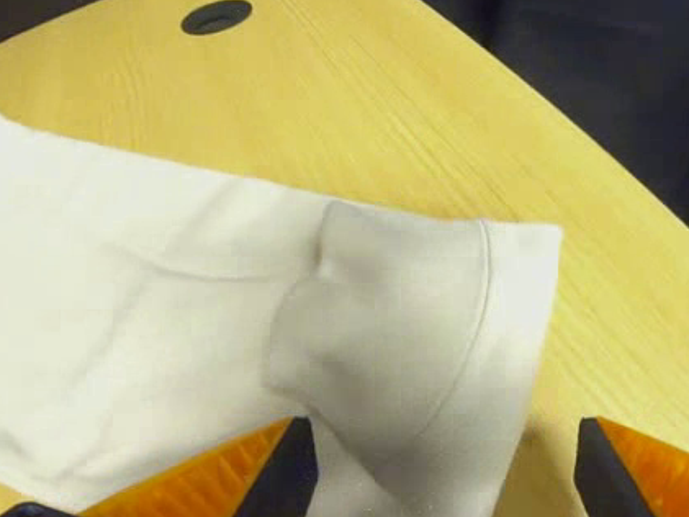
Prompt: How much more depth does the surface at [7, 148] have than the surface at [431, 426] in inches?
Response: Approx. 4.8 inches

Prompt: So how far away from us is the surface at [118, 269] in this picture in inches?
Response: Approx. 8.6 inches

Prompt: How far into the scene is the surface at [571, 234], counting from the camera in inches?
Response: Approx. 7.9 inches

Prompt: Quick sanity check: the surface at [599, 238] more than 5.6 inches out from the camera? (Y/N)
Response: Y

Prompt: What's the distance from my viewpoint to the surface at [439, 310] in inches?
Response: Approx. 7.0 inches

